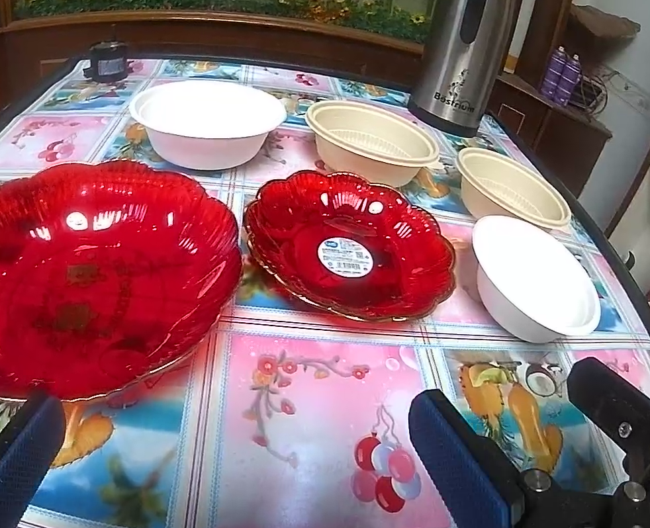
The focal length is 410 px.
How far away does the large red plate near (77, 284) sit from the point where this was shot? The camera sees the large red plate near (77, 284) at a depth of 236 millimetres.
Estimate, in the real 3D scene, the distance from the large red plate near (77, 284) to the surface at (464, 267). The distance of the large red plate near (77, 284) from the surface at (464, 267) is about 313 millimetres.
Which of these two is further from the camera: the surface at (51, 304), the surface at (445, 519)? Of the surface at (51, 304) and the surface at (445, 519), the one sitting further away is the surface at (51, 304).
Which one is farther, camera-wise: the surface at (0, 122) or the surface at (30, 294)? Between the surface at (0, 122) and the surface at (30, 294), the one lying at greater depth is the surface at (0, 122).
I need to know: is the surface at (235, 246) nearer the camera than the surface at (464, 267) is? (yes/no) Yes
